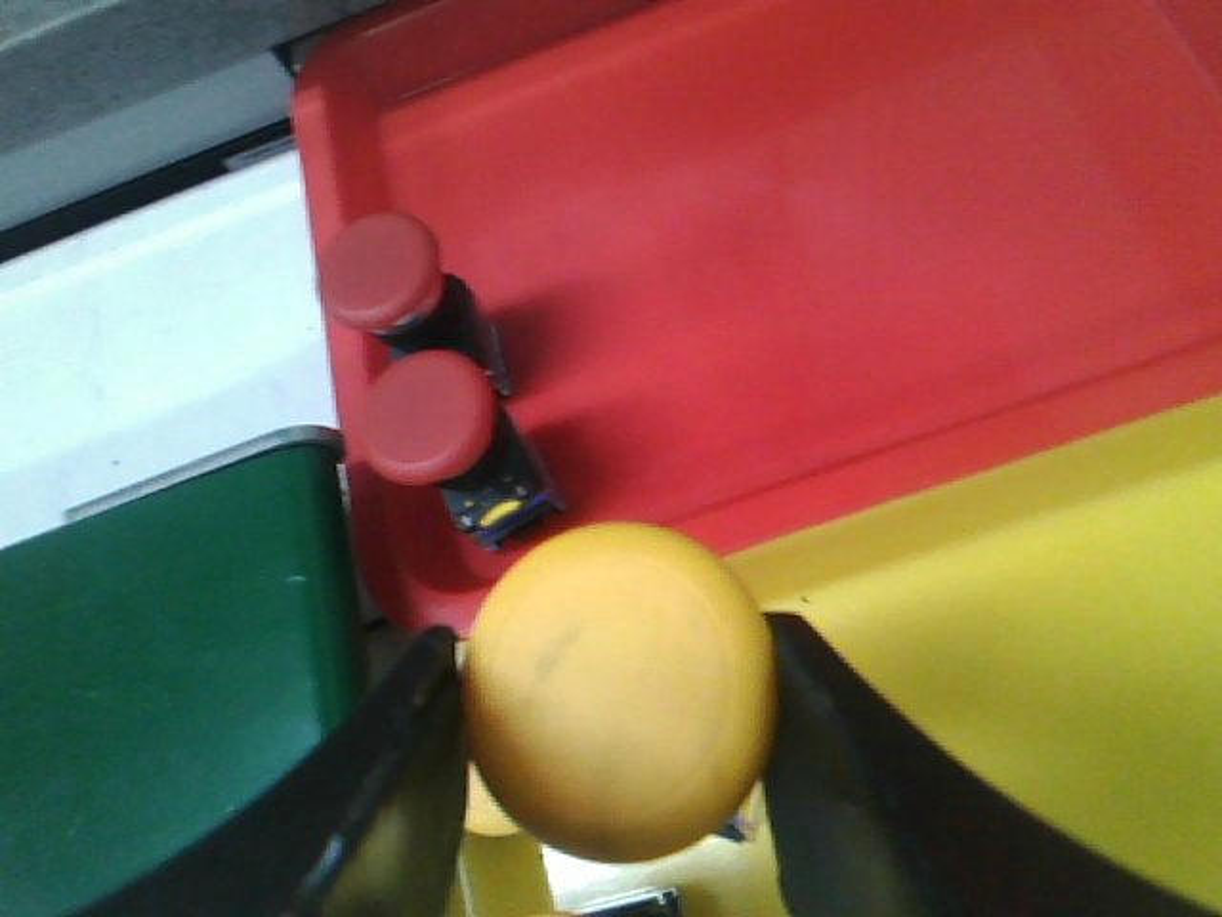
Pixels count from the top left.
deeper object, the yellow button at x=621, y=682 vs the red tray at x=812, y=262 = The red tray.
real distance the yellow button at x=621, y=682 to the red tray at x=812, y=262 = 24.9 cm.
gripper opening for the yellow button at x=621, y=682 = 3.3 cm.
